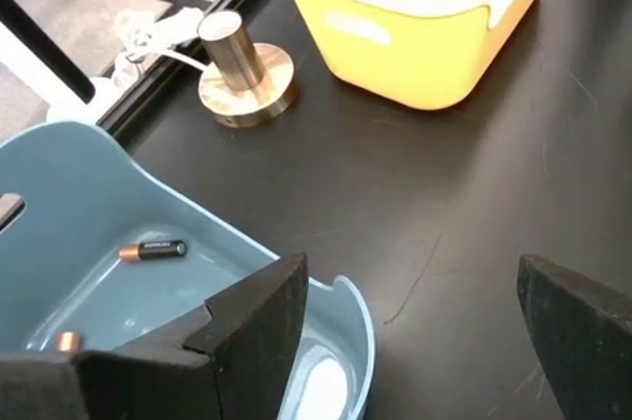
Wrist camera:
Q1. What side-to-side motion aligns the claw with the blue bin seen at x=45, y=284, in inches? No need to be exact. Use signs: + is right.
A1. -11

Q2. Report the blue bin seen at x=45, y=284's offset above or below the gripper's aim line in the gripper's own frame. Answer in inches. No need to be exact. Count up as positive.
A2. -5

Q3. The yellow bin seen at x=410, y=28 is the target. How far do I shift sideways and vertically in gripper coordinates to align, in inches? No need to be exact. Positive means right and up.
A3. (1, 3)

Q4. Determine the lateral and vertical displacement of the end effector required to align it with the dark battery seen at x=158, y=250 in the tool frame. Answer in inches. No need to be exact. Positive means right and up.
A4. (-8, -4)

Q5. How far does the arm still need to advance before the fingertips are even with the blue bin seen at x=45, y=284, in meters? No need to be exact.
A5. 0.19

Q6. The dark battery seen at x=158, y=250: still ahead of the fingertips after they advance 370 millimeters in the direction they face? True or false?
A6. False.

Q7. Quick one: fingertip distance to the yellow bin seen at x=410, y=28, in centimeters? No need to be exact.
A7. 28

